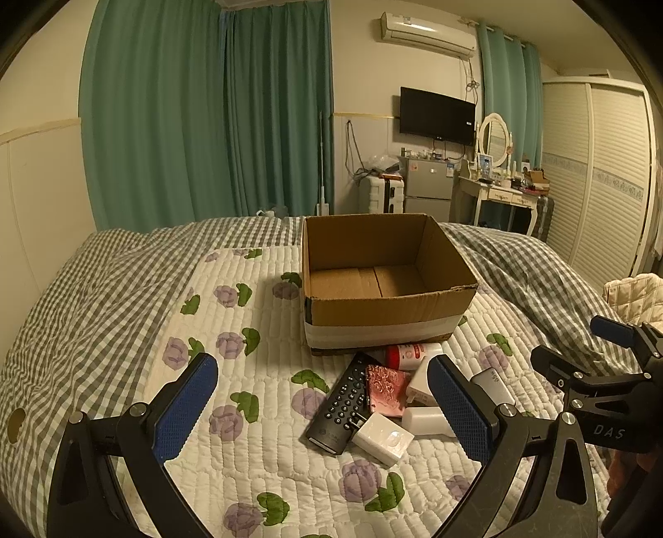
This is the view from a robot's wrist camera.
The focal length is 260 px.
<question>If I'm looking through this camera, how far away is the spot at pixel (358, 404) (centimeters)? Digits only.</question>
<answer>25.7</answer>
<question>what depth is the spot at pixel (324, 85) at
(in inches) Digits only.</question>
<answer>65.4</answer>
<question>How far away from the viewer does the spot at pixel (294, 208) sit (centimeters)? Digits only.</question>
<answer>221.9</answer>
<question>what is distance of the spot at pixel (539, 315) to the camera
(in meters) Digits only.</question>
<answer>0.298</answer>
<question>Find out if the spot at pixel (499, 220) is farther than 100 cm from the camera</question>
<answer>Yes.</answer>
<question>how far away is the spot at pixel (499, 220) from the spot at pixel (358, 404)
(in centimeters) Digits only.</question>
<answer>255.8</answer>
